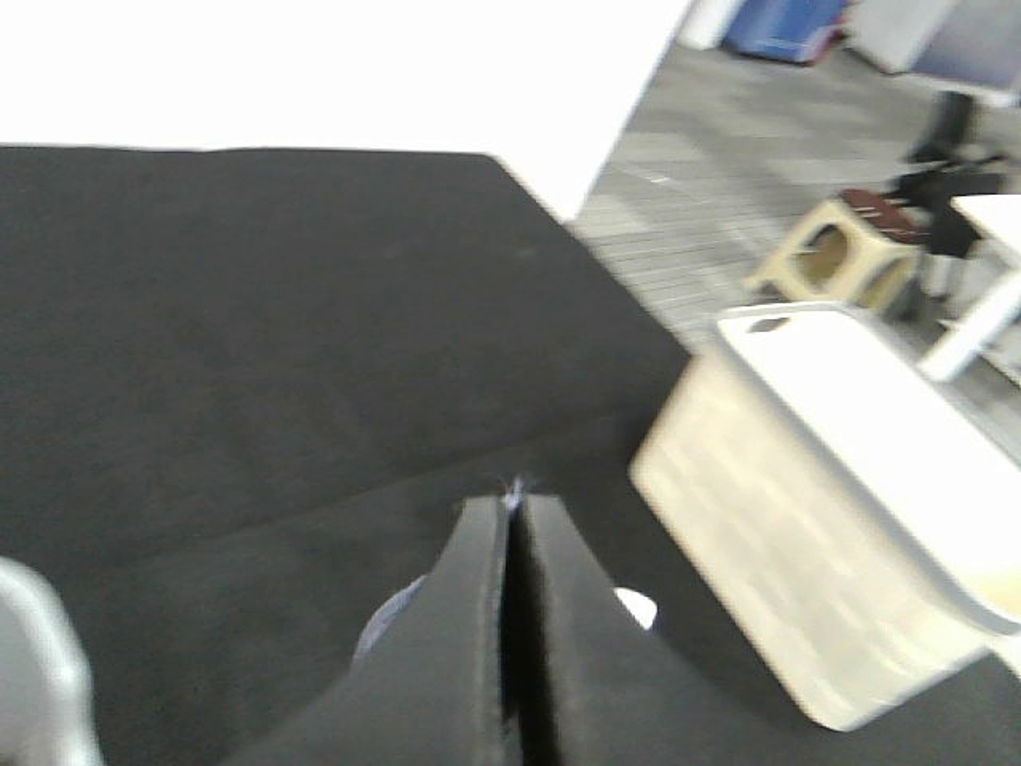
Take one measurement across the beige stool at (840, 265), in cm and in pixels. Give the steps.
Physical size ~ 49.4 cm
Edges: (796, 224), (886, 307)
Size in pixels = sqrt((886 - 796)**2 + (307 - 224)**2) = 122 px
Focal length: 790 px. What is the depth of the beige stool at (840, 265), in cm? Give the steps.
Depth = focal length * physical size / size in pixels = 790 * 49.4 / 122 = 319.9 cm
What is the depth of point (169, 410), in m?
0.673
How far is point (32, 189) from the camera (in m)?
0.808
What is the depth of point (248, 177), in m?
0.971
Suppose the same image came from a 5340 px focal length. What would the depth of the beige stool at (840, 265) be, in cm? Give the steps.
Depth = focal length * physical size / size in pixels = 5340 * 49.4 / 122 = 2162.3 cm
